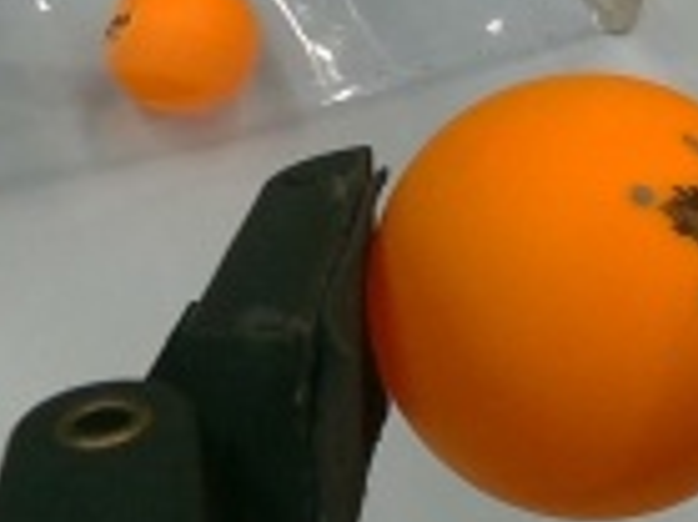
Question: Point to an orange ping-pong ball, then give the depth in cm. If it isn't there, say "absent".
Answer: <590, 303>, 8.1 cm

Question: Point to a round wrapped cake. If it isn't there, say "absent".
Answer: absent

